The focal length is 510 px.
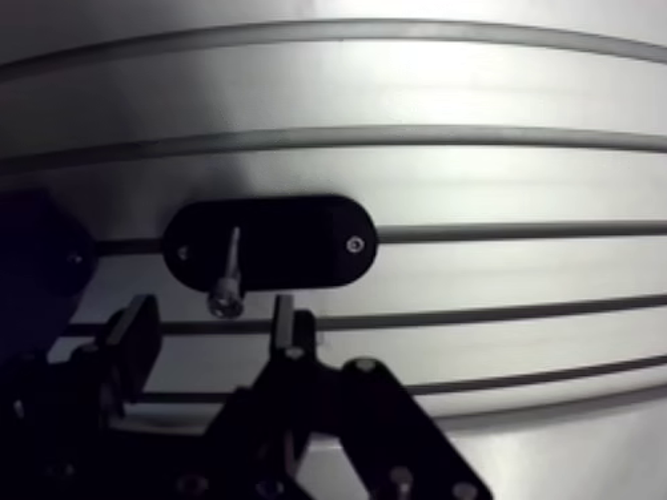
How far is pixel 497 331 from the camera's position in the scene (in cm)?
28.0

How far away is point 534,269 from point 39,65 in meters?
0.28

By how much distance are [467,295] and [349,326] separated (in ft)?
0.22

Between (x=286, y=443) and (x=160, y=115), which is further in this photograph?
(x=160, y=115)

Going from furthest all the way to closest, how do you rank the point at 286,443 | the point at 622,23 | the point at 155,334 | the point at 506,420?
the point at 506,420
the point at 622,23
the point at 155,334
the point at 286,443

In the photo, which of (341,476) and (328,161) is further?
(341,476)

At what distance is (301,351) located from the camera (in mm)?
132

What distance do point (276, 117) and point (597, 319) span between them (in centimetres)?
22.1

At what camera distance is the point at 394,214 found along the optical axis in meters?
0.25

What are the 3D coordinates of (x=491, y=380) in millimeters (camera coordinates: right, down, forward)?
(98, 80, 297)

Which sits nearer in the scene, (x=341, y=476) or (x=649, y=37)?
(x=649, y=37)

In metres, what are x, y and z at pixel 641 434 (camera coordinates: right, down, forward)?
(0.230, 0.134, 0.310)

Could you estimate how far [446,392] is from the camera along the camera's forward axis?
298 mm

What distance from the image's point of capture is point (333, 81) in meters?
0.22

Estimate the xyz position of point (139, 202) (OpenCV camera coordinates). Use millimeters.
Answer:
(-96, -24, 239)

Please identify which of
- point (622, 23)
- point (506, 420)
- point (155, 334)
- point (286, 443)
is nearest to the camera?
point (286, 443)

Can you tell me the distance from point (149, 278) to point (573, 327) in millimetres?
245

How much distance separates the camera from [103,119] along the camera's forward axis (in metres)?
0.22

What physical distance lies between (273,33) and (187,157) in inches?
2.79

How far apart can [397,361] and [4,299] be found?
0.21 meters

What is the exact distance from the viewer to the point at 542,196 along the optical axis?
0.25 metres

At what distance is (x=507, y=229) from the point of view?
0.849 feet

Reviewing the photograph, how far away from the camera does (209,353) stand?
0.903 feet
